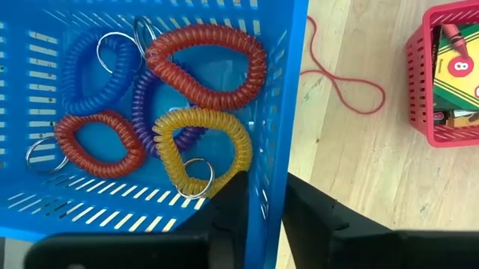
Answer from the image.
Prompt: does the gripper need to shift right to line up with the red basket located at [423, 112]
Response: Yes

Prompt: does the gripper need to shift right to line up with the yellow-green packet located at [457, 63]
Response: Yes

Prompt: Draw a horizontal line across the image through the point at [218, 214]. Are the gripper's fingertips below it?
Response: No

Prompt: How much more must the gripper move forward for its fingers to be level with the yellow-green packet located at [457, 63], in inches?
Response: About 4.3 in

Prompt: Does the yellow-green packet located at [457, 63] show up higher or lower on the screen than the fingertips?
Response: Higher

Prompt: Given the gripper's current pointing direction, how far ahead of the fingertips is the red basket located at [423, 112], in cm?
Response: About 10.6 cm

